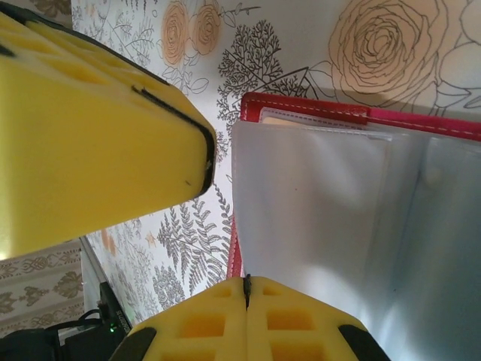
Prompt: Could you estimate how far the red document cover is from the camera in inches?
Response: It's roughly 5.3 inches from the lens.

